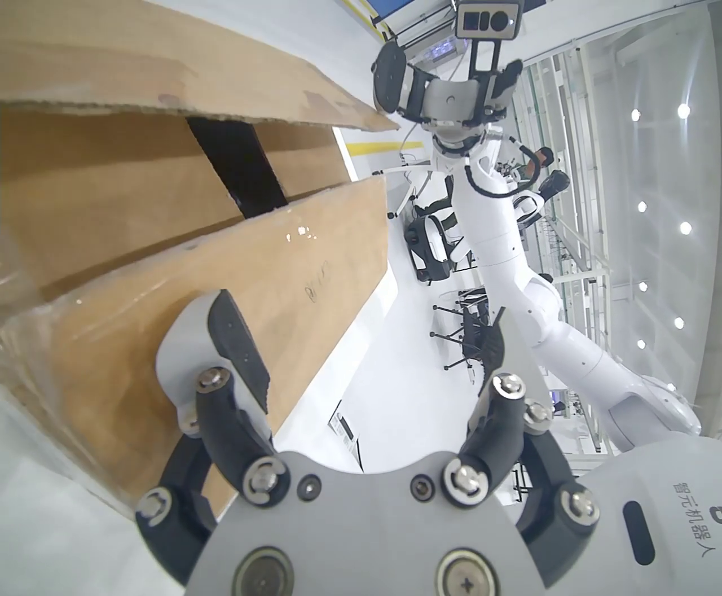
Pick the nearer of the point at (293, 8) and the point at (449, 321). the point at (293, 8)
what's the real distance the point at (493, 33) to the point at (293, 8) approx. 2.48 m
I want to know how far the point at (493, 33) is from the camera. approx. 0.26 m
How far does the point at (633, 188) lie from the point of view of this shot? approx. 4.70 m
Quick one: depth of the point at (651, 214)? approx. 4.50 m
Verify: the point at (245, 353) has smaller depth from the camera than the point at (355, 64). yes
